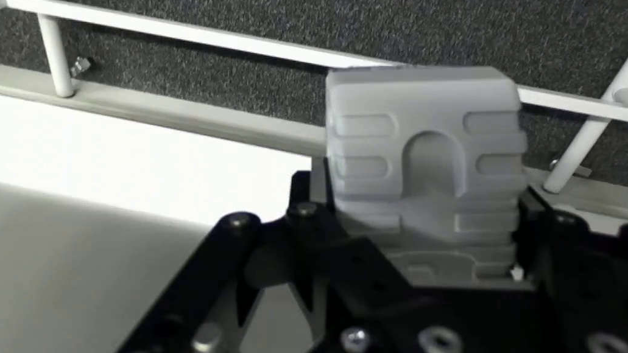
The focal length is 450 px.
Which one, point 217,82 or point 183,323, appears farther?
point 217,82

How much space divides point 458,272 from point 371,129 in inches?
2.07

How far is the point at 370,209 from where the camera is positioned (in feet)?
0.45

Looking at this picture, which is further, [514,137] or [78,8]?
[78,8]

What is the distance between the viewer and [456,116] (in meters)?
0.14

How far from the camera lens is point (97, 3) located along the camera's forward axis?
102.8cm

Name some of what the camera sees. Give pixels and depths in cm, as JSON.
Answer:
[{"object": "duster", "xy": [427, 174], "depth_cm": 13.8}]

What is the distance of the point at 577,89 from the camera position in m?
0.98

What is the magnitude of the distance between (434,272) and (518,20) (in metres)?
0.93

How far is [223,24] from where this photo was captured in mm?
1016

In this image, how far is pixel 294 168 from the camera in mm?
417

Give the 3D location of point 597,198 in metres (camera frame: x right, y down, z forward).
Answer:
(0.652, 0.051, 1.036)

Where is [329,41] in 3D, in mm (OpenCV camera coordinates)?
(34, -306, 999)

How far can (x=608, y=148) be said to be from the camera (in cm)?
105.1

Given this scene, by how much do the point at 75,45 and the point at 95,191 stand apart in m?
0.82

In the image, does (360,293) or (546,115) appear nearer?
(360,293)

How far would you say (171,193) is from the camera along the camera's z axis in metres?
0.45

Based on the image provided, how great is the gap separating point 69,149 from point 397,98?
399mm
